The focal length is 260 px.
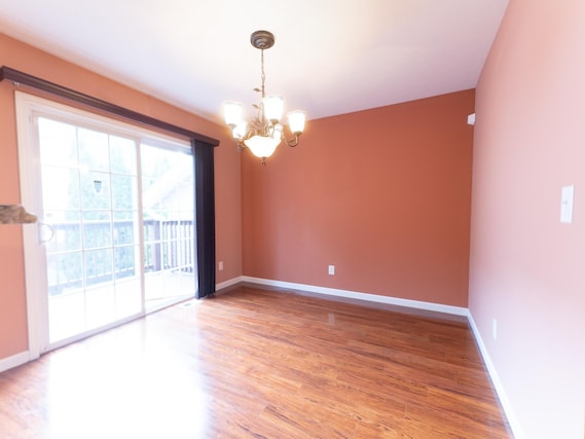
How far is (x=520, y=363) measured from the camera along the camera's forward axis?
1.36 metres

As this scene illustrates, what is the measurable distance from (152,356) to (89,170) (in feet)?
5.81

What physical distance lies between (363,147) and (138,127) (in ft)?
8.63

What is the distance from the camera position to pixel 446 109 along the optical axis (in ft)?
9.52

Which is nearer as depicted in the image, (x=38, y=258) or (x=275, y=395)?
(x=275, y=395)

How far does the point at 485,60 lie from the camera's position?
7.36 feet

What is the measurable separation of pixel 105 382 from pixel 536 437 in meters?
2.43

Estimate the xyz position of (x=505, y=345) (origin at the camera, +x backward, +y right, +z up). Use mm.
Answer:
(-1620, 1303, -775)

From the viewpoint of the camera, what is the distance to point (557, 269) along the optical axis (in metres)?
1.02

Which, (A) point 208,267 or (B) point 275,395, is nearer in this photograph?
(B) point 275,395

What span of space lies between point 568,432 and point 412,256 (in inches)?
91.6

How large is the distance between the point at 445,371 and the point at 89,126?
11.9 ft

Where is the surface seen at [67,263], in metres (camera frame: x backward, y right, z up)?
(-2.29, -2.01, -0.40)

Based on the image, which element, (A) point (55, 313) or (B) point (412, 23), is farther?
(A) point (55, 313)

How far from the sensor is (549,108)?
1098 mm

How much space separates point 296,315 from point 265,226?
158 cm

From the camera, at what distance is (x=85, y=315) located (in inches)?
95.6

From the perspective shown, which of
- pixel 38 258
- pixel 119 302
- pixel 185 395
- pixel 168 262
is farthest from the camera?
pixel 168 262

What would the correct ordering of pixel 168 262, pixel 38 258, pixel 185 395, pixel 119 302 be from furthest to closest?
1. pixel 168 262
2. pixel 119 302
3. pixel 38 258
4. pixel 185 395

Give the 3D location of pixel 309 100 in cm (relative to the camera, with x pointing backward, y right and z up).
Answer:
(-305, 20, 139)

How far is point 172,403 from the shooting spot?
1.60 metres

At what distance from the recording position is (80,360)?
2032 mm

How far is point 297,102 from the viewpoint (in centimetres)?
312
